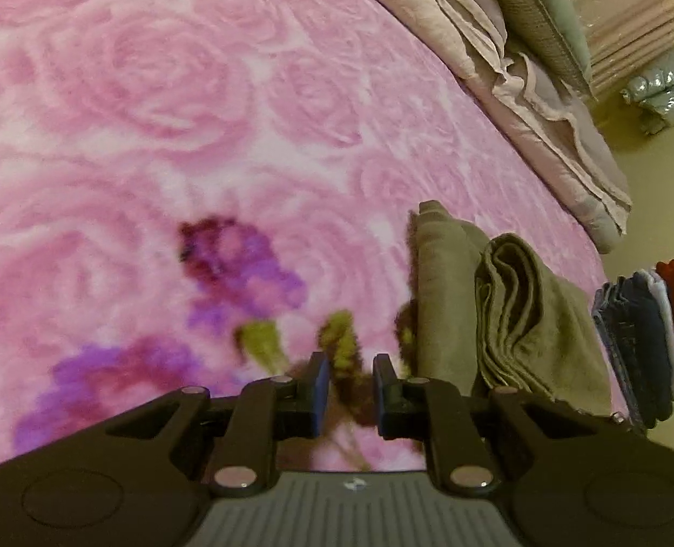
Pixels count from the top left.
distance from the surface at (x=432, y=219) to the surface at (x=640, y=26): 220 cm
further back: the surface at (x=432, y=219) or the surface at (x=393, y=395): the surface at (x=432, y=219)
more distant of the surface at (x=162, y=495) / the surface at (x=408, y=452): the surface at (x=408, y=452)
